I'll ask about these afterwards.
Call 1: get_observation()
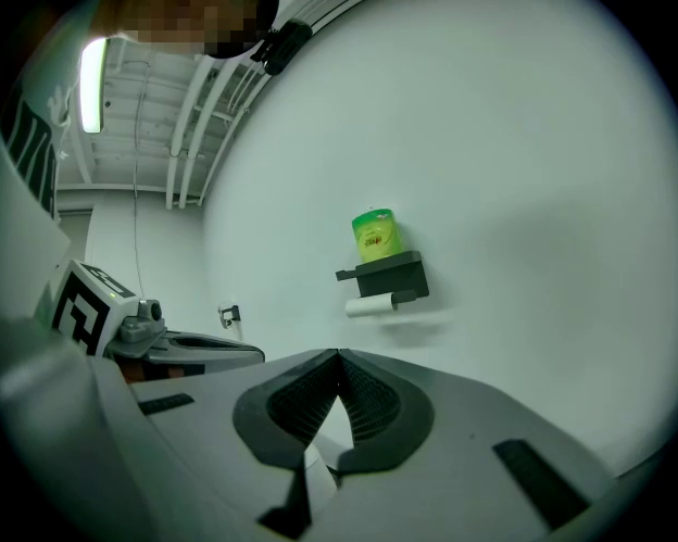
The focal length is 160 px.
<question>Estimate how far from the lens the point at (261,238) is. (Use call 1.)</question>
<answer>It's 727 millimetres away.</answer>
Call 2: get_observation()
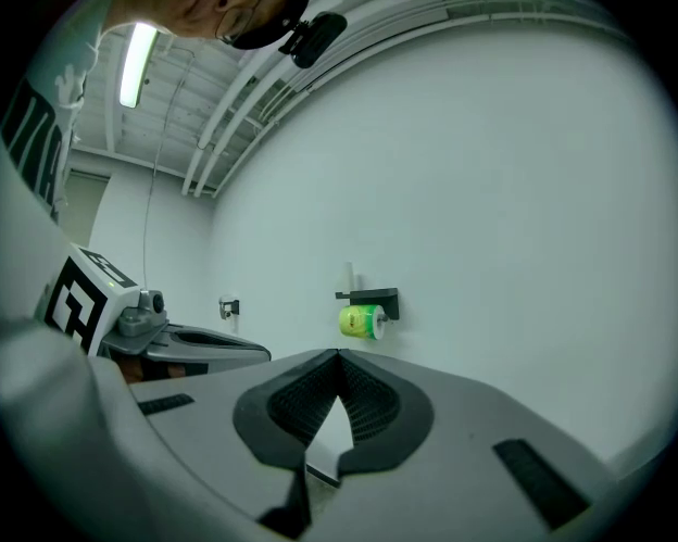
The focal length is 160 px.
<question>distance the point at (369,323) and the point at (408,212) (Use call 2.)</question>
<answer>Looks like 350 millimetres.</answer>
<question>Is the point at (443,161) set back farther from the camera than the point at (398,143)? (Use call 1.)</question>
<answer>No</answer>
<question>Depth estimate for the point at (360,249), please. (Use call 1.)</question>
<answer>Approximately 327 millimetres.</answer>
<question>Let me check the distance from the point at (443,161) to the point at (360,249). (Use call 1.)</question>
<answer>About 269 millimetres apart.</answer>
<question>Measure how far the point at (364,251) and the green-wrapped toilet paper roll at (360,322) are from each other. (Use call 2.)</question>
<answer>Best guess: 246 millimetres.</answer>
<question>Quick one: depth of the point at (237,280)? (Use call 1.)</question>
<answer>Estimated at 954 millimetres.</answer>
